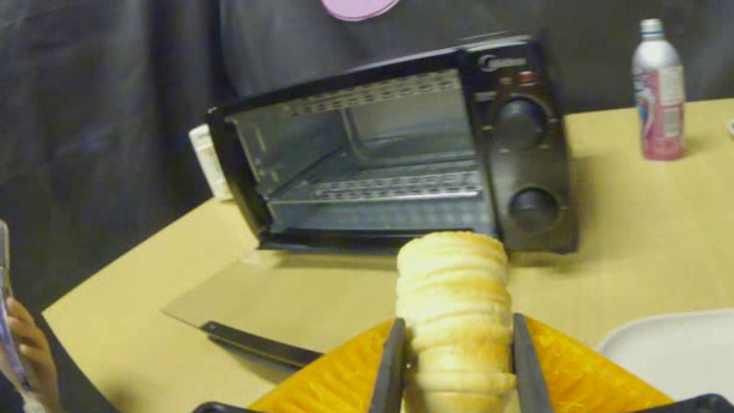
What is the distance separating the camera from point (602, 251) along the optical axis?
0.947ft

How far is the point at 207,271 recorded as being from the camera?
497 millimetres

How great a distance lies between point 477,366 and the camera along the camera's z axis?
114 millimetres

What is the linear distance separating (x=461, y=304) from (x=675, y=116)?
42.5cm

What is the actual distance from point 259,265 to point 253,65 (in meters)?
0.81

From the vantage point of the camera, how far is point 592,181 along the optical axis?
15.43 inches

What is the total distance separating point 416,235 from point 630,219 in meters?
0.21

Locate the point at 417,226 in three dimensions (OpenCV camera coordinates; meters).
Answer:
(0.047, 0.023, 0.372)

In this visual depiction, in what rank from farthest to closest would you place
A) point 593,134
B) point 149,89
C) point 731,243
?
point 149,89 > point 593,134 > point 731,243

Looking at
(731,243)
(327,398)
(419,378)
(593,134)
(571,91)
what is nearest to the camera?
(327,398)

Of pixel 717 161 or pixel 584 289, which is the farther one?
pixel 717 161

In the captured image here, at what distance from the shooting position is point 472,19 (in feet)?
2.18

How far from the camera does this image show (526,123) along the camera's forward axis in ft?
0.80

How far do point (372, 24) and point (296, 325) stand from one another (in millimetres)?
740

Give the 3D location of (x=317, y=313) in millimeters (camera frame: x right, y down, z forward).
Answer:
(-48, 109, 341)

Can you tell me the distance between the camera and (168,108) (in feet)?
3.01

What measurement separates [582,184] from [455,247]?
320 mm

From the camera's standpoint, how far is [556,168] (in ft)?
0.84

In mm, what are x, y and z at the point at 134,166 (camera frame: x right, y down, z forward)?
(-601, -92, 866)

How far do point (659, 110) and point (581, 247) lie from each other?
235 millimetres

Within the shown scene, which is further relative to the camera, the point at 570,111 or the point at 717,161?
the point at 570,111

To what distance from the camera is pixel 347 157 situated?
56.6 centimetres

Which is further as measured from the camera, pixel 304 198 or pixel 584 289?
pixel 304 198
